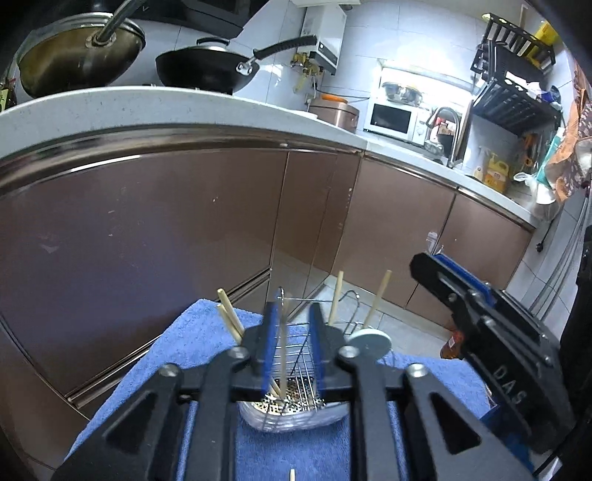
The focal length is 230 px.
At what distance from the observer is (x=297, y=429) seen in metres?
0.210

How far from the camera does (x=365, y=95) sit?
123.5 cm

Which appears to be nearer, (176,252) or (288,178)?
(176,252)

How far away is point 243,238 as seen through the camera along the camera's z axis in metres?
0.445

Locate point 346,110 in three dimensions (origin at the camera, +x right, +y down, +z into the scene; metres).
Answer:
(0.311, -0.806, 1.122)

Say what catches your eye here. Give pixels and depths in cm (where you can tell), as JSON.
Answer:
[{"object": "wire utensil rack", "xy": [296, 374]}, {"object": "chopstick", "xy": [283, 355]}, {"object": "blue towel", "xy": [185, 355], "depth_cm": 27.8}]

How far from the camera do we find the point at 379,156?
0.877 metres

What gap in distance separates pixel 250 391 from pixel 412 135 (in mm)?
1514

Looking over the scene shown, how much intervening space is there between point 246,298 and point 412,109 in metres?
1.418

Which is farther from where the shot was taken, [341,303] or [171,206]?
[341,303]

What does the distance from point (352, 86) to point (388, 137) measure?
0.457 meters

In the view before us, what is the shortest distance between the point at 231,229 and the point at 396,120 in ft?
4.400

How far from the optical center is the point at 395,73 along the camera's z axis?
44.23 inches

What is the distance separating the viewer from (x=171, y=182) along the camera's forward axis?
0.837 feet

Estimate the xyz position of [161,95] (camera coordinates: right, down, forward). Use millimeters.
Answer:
(-145, -170, 177)

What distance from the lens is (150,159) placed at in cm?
21.3

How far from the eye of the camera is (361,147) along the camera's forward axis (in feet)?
2.708

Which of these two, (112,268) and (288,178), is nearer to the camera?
(112,268)
